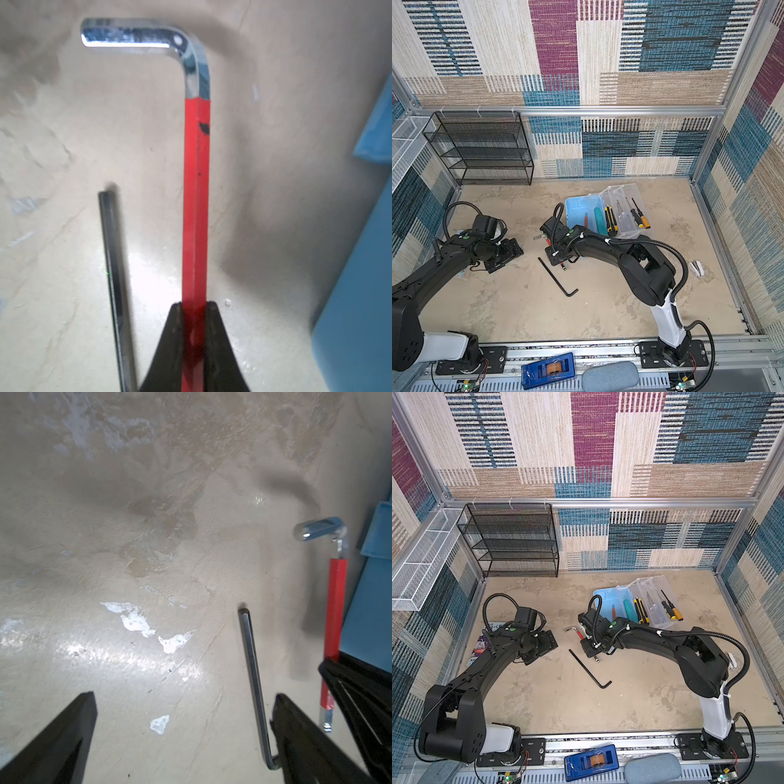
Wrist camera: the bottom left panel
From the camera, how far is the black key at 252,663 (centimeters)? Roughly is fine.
Around 20 centimeters.
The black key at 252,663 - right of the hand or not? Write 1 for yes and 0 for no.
1
